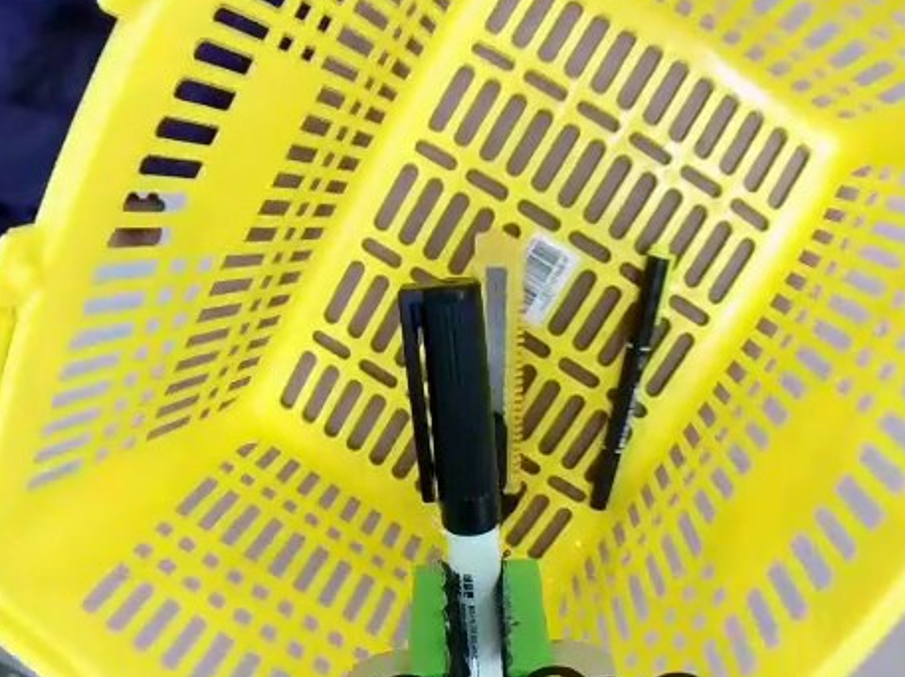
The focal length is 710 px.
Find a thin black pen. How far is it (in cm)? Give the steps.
Location: (626, 388)
Edges: (599, 510), (662, 258)
Apparent span = sqrt((662 - 599)^2 + (510 - 258)^2) = 260 px
Physical span: about 12.8 cm
Distance = focal length * physical span / apparent span = 710 * 12.8 / 260 = 35.0 cm
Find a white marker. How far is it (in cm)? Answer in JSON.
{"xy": [464, 503], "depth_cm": 13.4}
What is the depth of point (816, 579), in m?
0.193
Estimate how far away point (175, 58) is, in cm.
16.6
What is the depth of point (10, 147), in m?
0.351
